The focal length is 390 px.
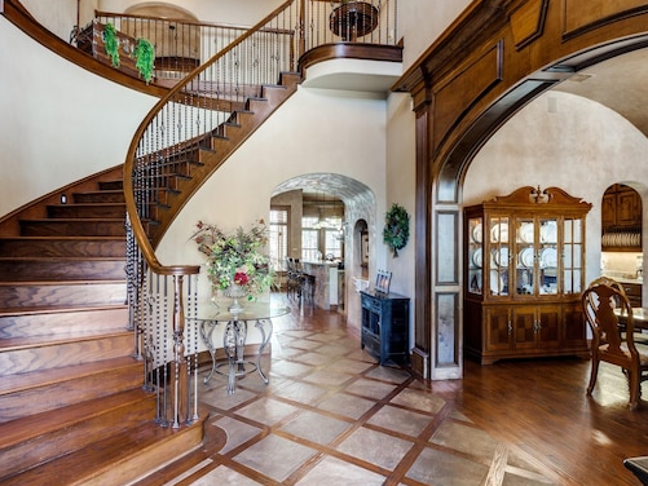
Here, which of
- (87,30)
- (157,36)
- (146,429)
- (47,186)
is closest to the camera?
(146,429)

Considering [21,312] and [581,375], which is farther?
[581,375]

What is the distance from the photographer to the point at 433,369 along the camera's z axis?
4.29 meters

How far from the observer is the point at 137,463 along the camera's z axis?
2324 mm

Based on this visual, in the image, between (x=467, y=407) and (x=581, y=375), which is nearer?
(x=467, y=407)

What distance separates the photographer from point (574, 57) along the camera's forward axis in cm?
245

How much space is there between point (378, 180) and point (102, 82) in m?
3.97

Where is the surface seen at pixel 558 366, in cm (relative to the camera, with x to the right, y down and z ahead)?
(273, 144, 484)

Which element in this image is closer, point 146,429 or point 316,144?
point 146,429

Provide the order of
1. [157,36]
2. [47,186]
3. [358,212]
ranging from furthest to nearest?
[157,36] > [358,212] > [47,186]

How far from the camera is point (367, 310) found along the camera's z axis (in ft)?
17.1

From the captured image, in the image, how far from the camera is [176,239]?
15.4ft

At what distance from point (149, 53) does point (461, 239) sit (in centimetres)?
477

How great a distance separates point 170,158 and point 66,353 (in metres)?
3.06

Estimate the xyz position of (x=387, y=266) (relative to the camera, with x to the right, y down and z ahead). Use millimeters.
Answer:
(864, 324, 5504)

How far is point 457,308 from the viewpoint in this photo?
4387 millimetres

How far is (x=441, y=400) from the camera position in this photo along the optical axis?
3749 mm

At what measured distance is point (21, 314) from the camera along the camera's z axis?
2.61m

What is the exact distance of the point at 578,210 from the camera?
5.11 meters

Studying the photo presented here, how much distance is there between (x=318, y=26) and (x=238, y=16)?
1808mm

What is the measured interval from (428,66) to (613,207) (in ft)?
18.6

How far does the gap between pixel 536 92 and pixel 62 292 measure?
402cm

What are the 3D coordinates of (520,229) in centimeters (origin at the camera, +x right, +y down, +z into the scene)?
(240, -17, 498)
